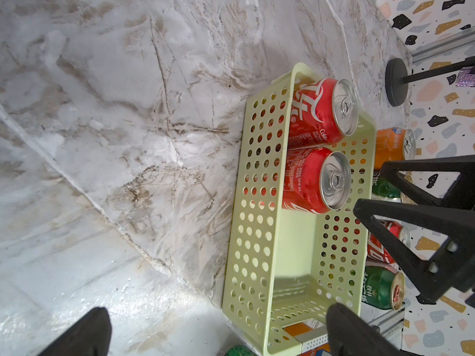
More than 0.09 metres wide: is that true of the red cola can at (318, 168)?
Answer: Nope
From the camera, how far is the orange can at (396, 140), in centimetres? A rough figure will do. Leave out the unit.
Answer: 34
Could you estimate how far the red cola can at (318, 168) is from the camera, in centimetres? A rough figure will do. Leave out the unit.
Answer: 21
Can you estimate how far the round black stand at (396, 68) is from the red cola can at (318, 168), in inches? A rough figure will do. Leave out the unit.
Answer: 22
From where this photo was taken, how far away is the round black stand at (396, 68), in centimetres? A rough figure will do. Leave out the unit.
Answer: 57
